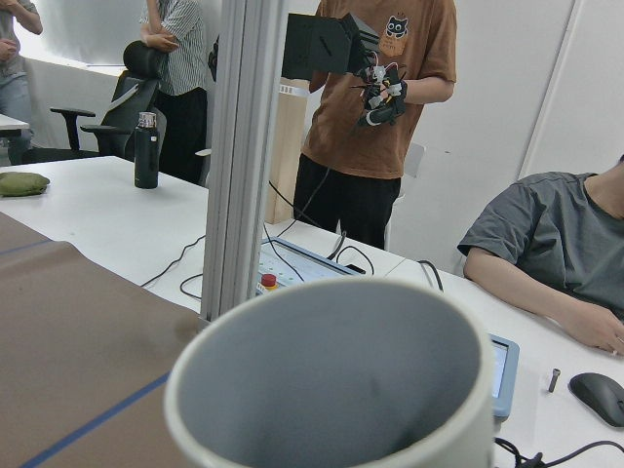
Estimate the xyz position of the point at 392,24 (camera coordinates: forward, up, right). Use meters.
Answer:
(1.452, 0.669, 0.255)

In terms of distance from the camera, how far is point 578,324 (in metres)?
0.898

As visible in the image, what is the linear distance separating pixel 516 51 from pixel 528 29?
9.6cm

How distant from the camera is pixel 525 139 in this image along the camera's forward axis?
6.818 ft

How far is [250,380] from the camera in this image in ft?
0.483

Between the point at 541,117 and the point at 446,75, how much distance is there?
782mm

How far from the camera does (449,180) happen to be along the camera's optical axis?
7.529 ft

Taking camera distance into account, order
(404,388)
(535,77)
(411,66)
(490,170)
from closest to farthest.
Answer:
1. (404,388)
2. (411,66)
3. (535,77)
4. (490,170)

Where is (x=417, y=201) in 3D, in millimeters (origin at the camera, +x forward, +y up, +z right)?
(2409, 167, 559)

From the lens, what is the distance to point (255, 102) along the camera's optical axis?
1.463 feet

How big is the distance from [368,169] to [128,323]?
3.568ft

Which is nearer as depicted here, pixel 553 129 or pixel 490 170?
pixel 553 129

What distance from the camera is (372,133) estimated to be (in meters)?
1.488

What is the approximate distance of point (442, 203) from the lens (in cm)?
234.1

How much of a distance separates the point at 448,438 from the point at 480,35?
7.559 ft

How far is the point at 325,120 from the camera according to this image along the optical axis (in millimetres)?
1566

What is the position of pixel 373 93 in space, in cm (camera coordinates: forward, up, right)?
(125.6, 38.8, 16.9)

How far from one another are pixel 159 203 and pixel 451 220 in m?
1.553

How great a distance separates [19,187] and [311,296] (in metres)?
1.296

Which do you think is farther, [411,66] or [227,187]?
[411,66]

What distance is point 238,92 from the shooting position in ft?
1.492

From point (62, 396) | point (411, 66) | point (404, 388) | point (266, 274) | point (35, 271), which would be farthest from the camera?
point (411, 66)
